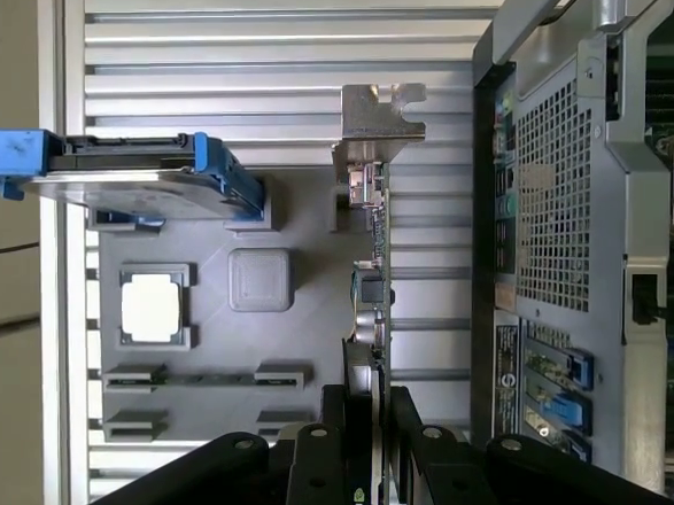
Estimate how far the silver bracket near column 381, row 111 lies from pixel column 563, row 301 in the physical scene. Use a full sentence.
Pixel column 563, row 301 and the silver bracket near column 381, row 111 sit about 143 mm from each other.
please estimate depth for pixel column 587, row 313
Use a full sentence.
Pixel column 587, row 313 has a depth from the camera of 203 mm.
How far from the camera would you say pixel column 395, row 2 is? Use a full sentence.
Pixel column 395, row 2 lies at roughly 346 mm from the camera.
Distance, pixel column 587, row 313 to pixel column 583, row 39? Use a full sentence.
The segment joining pixel column 587, row 313 and pixel column 583, row 39 has a length of 119 mm.
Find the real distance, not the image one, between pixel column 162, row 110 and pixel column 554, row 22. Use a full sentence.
The 3D distance between pixel column 162, row 110 and pixel column 554, row 22 comes to 277 mm.
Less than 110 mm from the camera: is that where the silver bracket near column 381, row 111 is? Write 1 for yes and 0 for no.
0
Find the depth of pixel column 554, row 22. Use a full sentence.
In camera coordinates, pixel column 554, row 22 has a depth of 270 mm.
